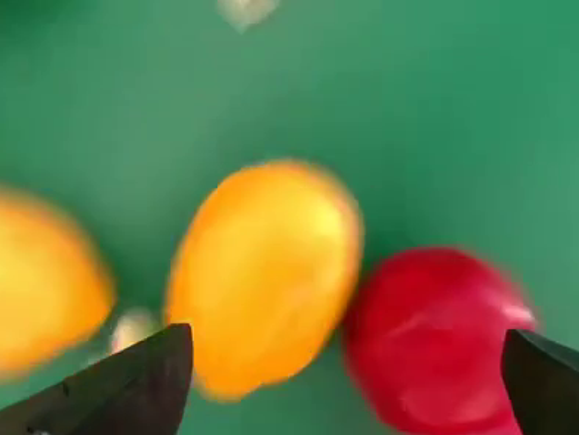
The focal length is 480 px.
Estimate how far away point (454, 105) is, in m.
0.192
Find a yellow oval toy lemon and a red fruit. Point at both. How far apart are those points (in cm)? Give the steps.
Yellow oval toy lemon: pixel (266, 265), depth ≈ 14.0 cm
Red fruit: pixel (437, 309), depth ≈ 16.0 cm
Gap across the image ≈ 5.8 cm
Depth gap = 16.0 − 14.0 = 2.0 cm
Distance = √(gap across the image² + depth gap²) = √(5.8² + 2.0²) = 6.1 cm
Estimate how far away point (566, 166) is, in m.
0.205
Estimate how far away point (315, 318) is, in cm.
15.0
